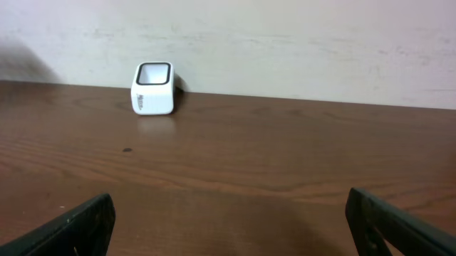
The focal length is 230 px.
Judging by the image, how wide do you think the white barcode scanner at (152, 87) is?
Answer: About 0.087 m.
